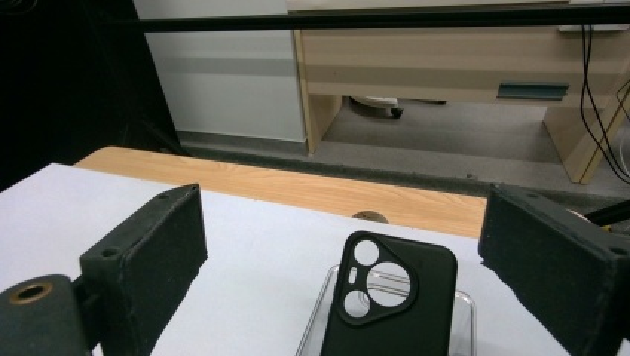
Seen from the camera, point (479,195) lies at a depth of one hundred thirty-three centimetres.
Comparing point (241,177) and point (57,129), the smaller distance from the camera belongs to point (241,177).
Relative to the camera, point (502,248) sits at a depth of nine centimetres.
From where the picture was taken, point (459,68) is about one hundred twenty-three centimetres away.
Of point (437,175) and point (416,107), the one with the larger depth is point (416,107).
The straight-line distance between point (437,175) and point (479,195) is nineteen centimetres.
